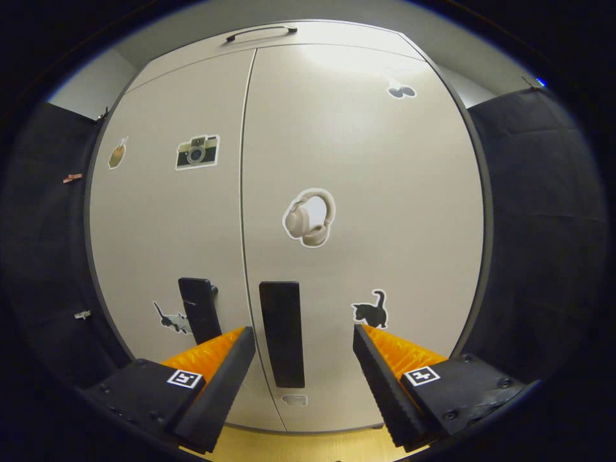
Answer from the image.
In this photo, does the surface at (193, 182) lie less than 10 cm from the point the shot was taken from? No
Camera distance of the surface at (210, 230)? 17.2 cm
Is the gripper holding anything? No, its jaws are open and there is nothing between them that it's gripping.
Depth reading at the cabinet at (468, 192)? 16.8 cm
What's the depth to the surface at (350, 111)? 16.5 cm
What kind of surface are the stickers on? Pale, smooth double doors
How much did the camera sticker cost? The photo doesn't show the sticker's price, so I can't tell.
